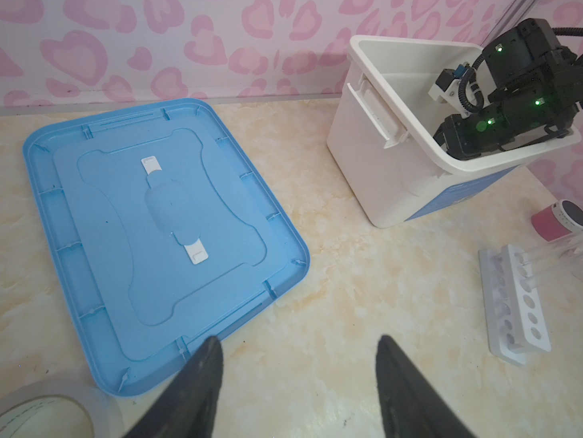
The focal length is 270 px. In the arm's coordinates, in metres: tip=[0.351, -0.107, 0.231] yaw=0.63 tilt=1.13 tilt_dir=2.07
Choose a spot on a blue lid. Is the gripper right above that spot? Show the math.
Blue lid: pixel (177, 244)
Going straight down, the gripper lands at: (234, 395)
Gap right in the picture ≈ -0.086 m
Gap up in the picture ≈ 0.138 m
Picture right, in the arm's axes = (cos(yaw), sin(yaw)) = (cos(0.63), sin(0.63)) = (0.808, 0.589)
Picture up, in the arm's axes = (-sin(yaw), cos(yaw)) = (-0.589, 0.808)
Move = gap right × picture right + gap up × picture up = -0.086 × (0.808, 0.589) + 0.138 × (-0.589, 0.808) = (-0.151, 0.061) m
Goal = tip + move = (0.351, -0.107) + (-0.151, 0.061) = (0.200, -0.046) m
Distance to move = √((-0.151)² + 0.061²) = 0.163 m
Lined up (within 0.02 m)? 0.163 ≥ 0.02, so no
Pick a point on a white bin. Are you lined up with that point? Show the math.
White bin: pixel (407, 179)
Going straight down, the gripper lands at: (234, 395)
Gap right in the picture ≈ 0.175 m
Gap up in the picture ≈ 0.199 m
Picture right, in the arm's axes = (cos(yaw), sin(yaw)) = (cos(0.63), sin(0.63)) = (0.808, 0.589)
Picture up, in the arm's axes = (-sin(yaw), cos(yaw)) = (-0.589, 0.808)
Move = gap right × picture right + gap up × picture up = 0.175 × (0.808, 0.589) + 0.199 × (-0.589, 0.808) = (0.024, 0.264) m
Goal = tip + move = (0.351, -0.107) + (0.024, 0.264) = (0.375, 0.157) m
Distance to move = √(0.024² + 0.264²) = 0.265 m
Lined up (within 0.02 m)? 0.265 ≥ 0.02, so no
